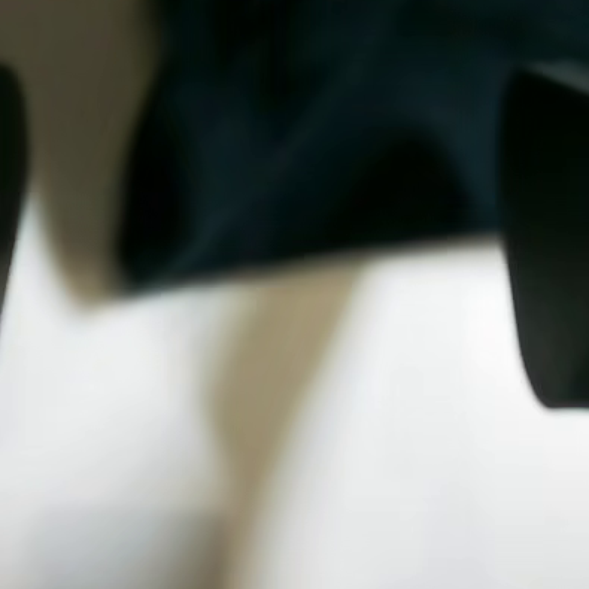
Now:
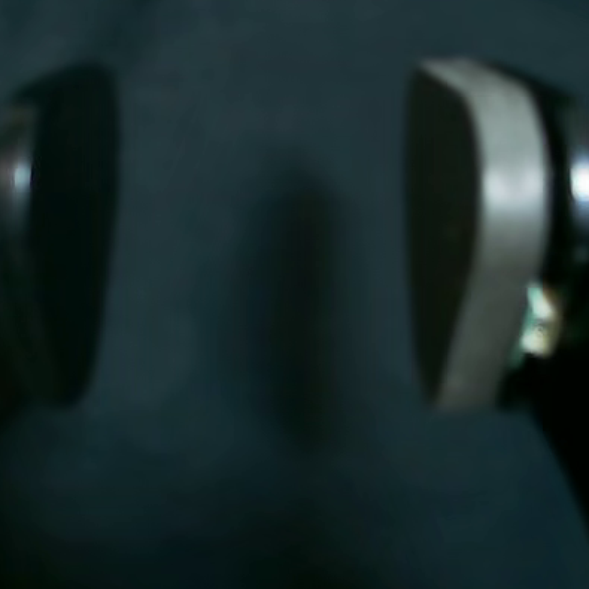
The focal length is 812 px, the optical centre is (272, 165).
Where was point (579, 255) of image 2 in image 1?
on the gripper
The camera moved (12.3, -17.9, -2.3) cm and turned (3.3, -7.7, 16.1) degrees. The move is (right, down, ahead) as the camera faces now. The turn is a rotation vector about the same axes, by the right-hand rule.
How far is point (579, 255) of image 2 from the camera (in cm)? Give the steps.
Same point in image 1: it moves with the camera, so can't triangulate
Depth by eye ≈ 8.2 cm
